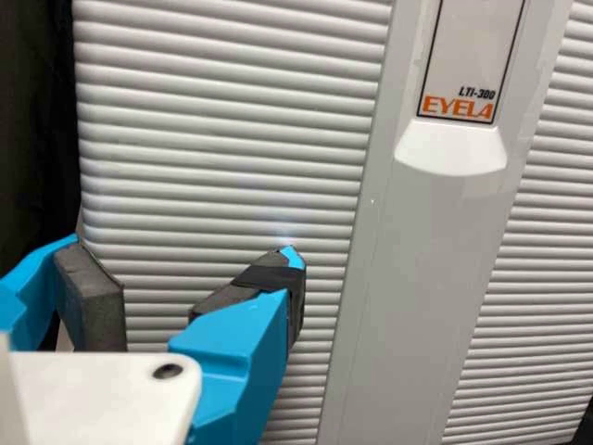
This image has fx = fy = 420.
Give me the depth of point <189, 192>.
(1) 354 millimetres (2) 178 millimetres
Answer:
2
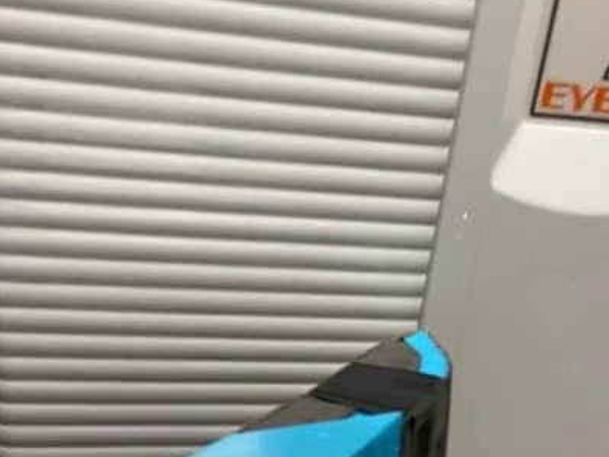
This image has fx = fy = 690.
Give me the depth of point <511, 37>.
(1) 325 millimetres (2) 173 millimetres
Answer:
2
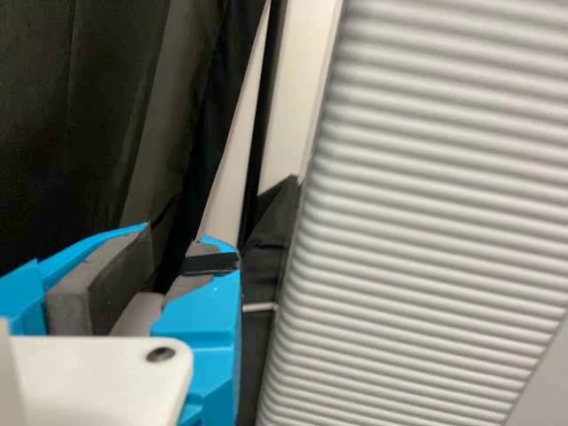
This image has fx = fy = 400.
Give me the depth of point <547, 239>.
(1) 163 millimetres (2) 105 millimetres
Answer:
1
